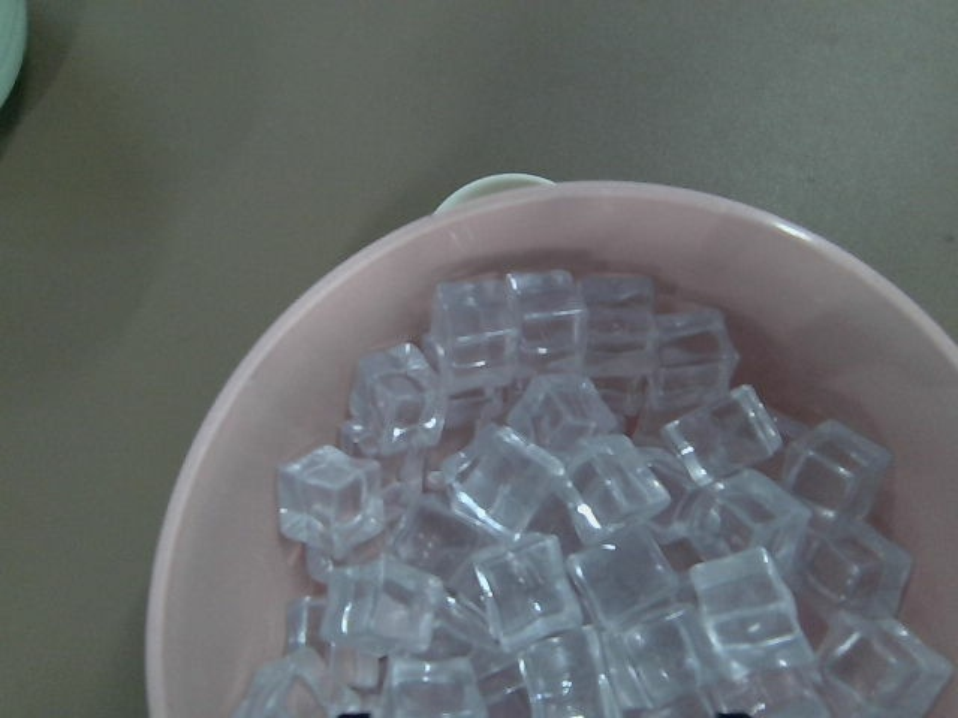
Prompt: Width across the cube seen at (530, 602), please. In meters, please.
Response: 0.024m

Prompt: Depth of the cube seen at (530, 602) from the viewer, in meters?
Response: 0.185m, roughly.

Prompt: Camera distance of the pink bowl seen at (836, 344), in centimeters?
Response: 17.6cm, roughly.

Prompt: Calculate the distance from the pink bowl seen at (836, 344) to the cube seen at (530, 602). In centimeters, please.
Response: They're about 10.4cm apart.

